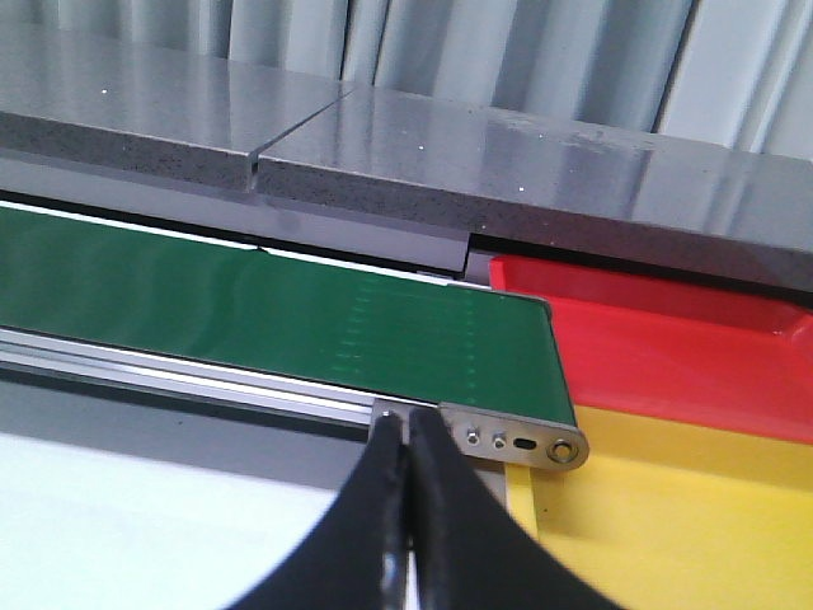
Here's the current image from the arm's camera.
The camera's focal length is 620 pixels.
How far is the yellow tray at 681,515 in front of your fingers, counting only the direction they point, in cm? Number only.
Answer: 20.1
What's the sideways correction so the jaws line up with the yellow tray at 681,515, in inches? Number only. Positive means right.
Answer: 6.4
